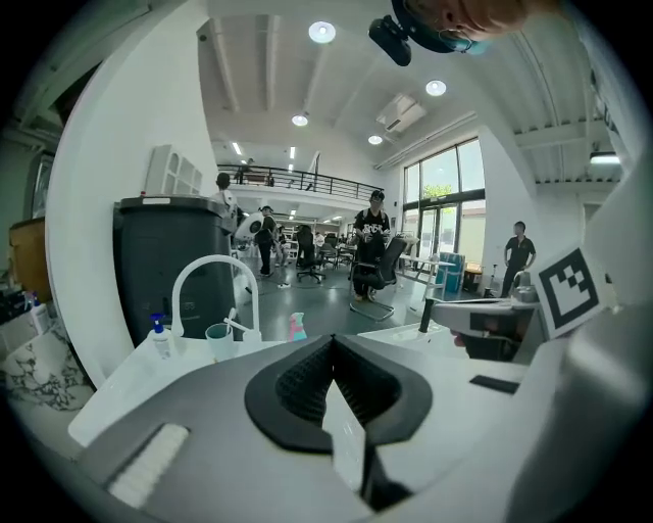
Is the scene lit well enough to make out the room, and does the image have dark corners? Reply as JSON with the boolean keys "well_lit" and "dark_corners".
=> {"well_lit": true, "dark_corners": true}
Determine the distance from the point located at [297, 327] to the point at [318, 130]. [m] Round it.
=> approx. 6.7 m
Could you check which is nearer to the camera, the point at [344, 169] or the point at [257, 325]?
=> the point at [257, 325]
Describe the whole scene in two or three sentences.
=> A wide fisheye view shows a large, bright indoor space with white walls, a high ceiling and an upper level with a railing. Several people are around the room, along with office chairs and tall windows. In the foreground, a black gripper is above a white surface, near a curved white faucet and some bottles.
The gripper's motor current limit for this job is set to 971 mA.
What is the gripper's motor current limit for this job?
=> The motor current limit is 971 mA.
